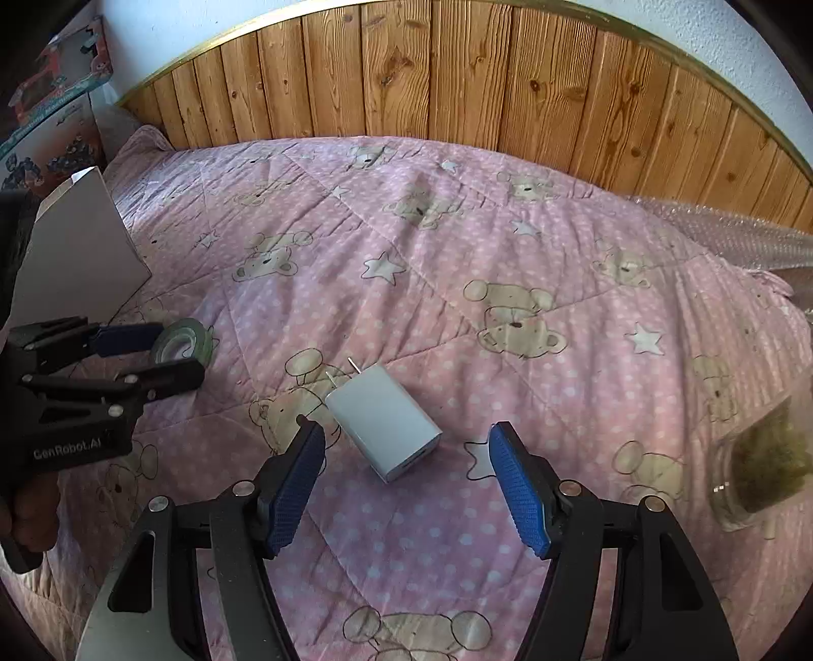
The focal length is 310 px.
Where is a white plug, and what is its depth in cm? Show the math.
Position in the image: (385, 423)
Endpoints: (352, 438), (407, 392)
Span in the image = √((407 − 352)² + (438 − 392)²) = 72 px
Physical span ≈ 2.9 cm
Depth = focal length × physical span ÷ span in the image = 310 × 2.9 ÷ 72 = 12.5 cm
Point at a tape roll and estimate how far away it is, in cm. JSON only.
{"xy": [184, 338], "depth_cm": 16.1}
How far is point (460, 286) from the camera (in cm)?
18.9
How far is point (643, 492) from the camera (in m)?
0.110
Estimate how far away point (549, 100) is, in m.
0.241
